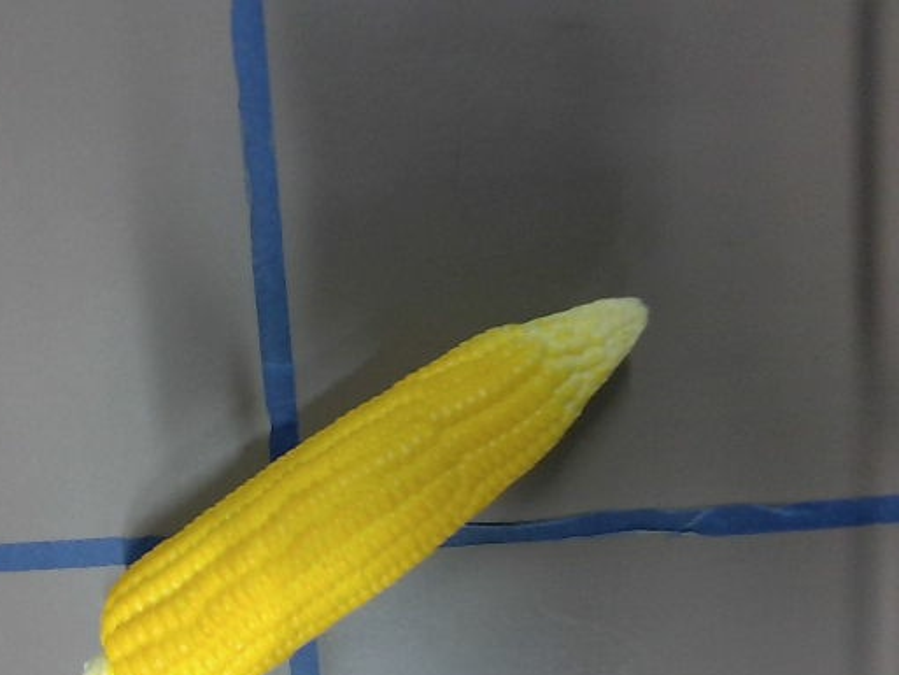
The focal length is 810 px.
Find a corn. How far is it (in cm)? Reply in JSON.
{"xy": [363, 500], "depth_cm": 22.2}
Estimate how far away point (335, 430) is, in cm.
23.4
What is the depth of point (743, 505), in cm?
26.9
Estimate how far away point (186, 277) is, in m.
0.256
